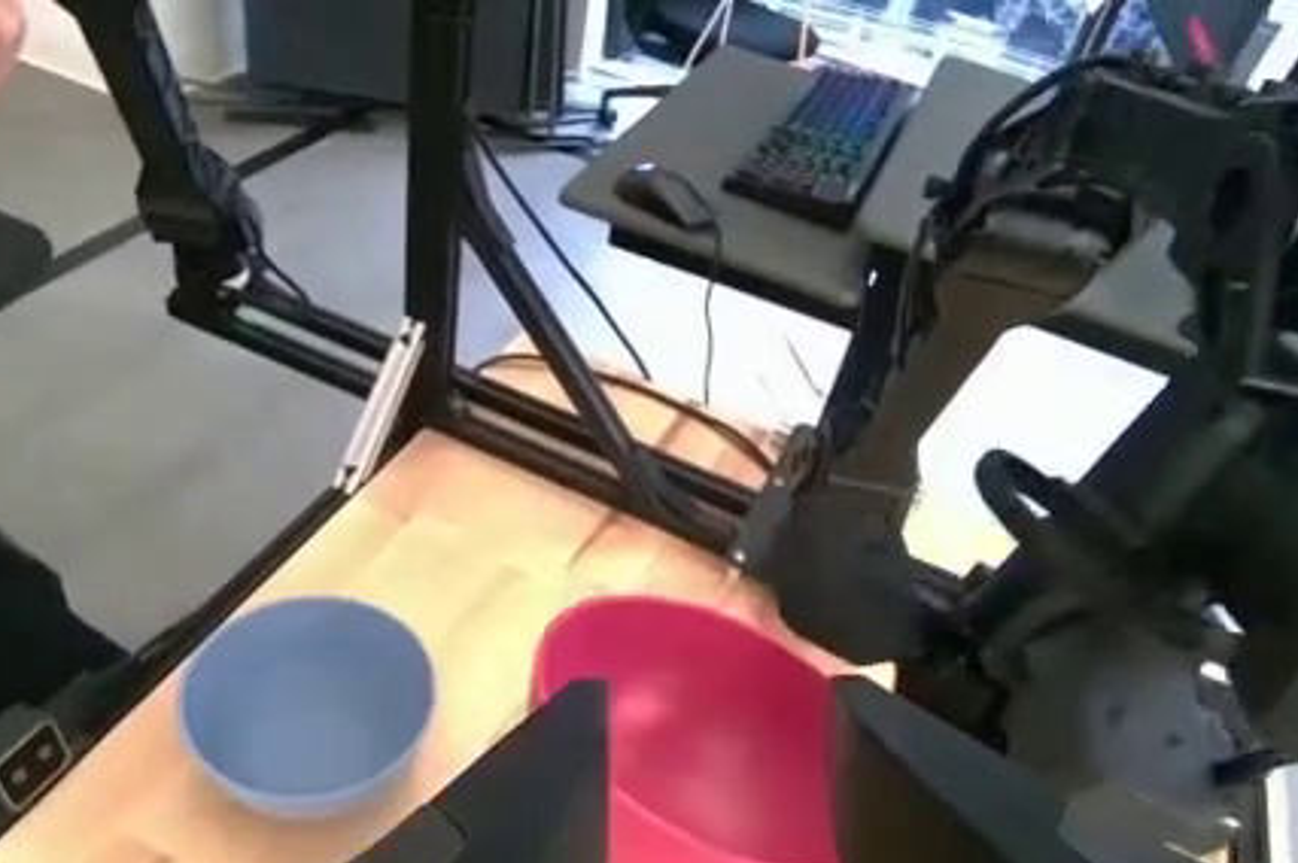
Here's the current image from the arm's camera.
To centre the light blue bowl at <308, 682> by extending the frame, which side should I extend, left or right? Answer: Left.
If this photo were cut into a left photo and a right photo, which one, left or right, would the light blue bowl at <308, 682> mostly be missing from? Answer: Right.
